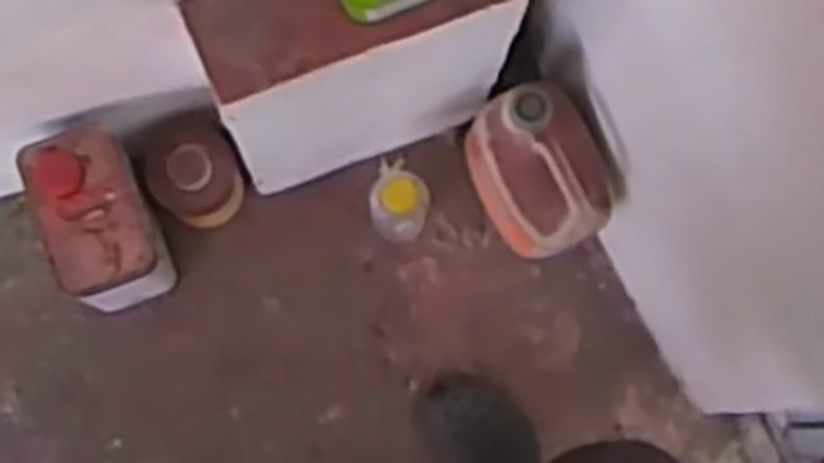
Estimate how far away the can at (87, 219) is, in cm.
140.9
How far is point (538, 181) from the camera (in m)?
1.32
